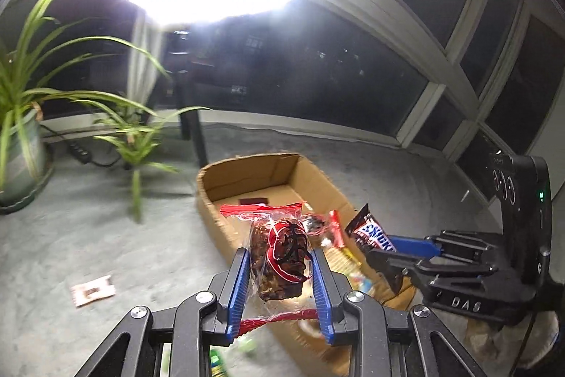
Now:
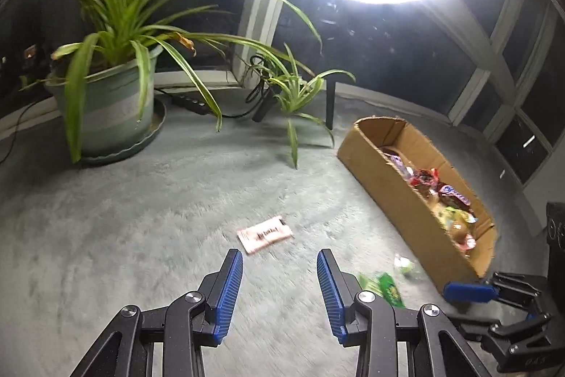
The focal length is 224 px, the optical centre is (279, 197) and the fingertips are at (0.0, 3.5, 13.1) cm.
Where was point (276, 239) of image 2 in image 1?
[98, 297]
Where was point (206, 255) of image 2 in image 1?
[48, 305]
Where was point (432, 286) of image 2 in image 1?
[294, 366]
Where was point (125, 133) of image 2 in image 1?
[17, 188]
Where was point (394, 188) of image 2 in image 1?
[228, 250]
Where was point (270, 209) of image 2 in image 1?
[103, 267]
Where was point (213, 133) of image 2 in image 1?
[84, 184]
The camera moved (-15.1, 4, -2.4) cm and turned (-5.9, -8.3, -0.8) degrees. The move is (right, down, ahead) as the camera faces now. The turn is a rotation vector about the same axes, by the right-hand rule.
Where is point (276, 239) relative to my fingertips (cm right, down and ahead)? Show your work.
In image 1: (98, 297)
Lens distortion: too large to triangulate
Depth by eye ≈ 21.0 cm
Right of the camera = (x − centre x) × depth ÷ focal length = (276 − 279) × 21.0 ÷ 224 = -0.3 cm
Down from the camera = (y − centre y) × depth ÷ focal length = (239 − 197) × 21.0 ÷ 224 = 3.9 cm
Offset = (right, down, depth) − fingertips = (-0.3, 3.9, 21.0) − (0.0, 3.5, 13.1) = (-0.3, 0.4, 7.9) cm
Between the fingers? no
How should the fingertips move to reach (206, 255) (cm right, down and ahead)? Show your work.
In image 1: (48, 305)
Lens distortion: too large to triangulate
Depth by eye ≈ 18.2 cm
Right of the camera ≈ -6.3 cm
Down from the camera ≈ 5.1 cm
Offset = (right, down, depth) − fingertips = (-6.3, 5.1, 18.2) − (0.0, 3.5, 13.1) = (-6.3, 1.6, 5.1) cm
Between the fingers? no
